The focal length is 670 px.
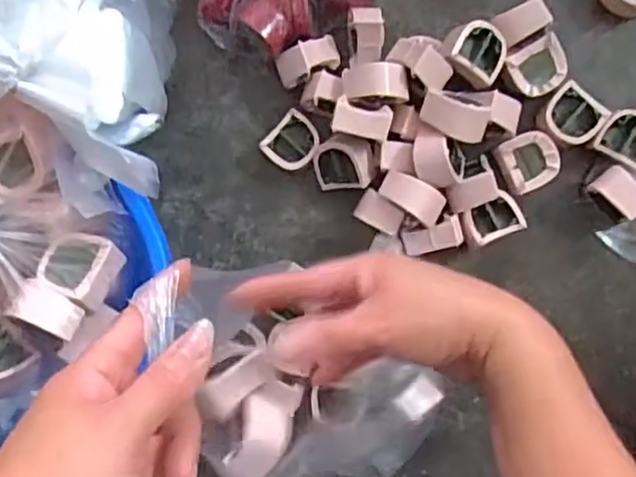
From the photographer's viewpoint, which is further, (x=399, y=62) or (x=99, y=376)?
(x=399, y=62)

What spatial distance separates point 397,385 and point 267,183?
0.204 metres

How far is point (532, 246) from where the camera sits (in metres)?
0.606

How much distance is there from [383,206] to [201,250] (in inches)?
6.74

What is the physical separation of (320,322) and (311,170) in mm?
251

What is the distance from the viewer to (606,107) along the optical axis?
0.585 metres

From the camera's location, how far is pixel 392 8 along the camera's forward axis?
0.596 m

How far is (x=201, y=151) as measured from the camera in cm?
59.8

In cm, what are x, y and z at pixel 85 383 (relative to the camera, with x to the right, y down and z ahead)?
(-9.6, 6.0, 27.2)

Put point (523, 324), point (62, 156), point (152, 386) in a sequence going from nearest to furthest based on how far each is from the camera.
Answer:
point (152, 386)
point (523, 324)
point (62, 156)

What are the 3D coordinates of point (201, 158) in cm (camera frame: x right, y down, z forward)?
(-10.4, -7.2, 59.8)

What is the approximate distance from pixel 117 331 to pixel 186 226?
1.036 feet

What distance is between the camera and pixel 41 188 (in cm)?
43.1

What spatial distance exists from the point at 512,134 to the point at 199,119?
26.8 centimetres

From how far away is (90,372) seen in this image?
276 millimetres

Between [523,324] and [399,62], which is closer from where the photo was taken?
[523,324]

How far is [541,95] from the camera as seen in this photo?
569mm

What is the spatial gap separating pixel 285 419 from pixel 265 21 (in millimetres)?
312

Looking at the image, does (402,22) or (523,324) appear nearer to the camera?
(523,324)

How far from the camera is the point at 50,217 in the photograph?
16.74 inches

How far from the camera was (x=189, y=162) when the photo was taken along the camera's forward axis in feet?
1.965

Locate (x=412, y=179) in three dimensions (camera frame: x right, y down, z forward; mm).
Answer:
(75, -46, 538)

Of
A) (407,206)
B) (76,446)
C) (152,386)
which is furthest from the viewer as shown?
(407,206)
